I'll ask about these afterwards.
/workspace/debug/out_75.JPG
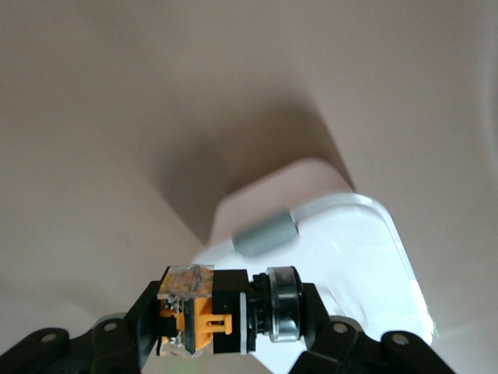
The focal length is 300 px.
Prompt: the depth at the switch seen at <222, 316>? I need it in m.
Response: 0.128

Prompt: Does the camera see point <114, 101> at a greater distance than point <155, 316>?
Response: yep

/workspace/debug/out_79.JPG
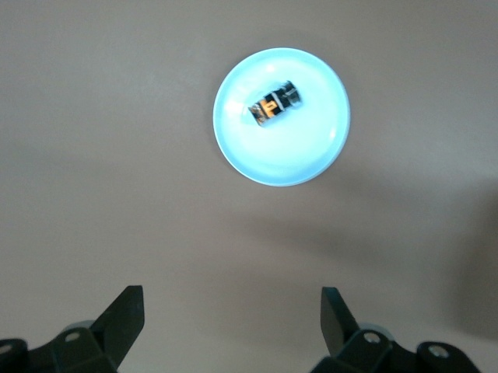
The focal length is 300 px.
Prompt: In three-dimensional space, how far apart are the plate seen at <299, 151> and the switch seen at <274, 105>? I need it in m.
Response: 0.080

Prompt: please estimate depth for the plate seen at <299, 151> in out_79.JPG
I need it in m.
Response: 0.436

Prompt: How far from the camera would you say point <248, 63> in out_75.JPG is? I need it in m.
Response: 0.362

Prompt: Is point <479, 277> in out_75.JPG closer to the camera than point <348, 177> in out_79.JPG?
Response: nope

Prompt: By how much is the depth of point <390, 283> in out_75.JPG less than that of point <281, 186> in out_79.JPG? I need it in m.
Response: 0.104

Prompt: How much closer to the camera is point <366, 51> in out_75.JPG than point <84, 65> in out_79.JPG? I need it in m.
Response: 0.065

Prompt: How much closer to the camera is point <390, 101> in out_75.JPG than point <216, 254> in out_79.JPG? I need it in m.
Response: 0.081

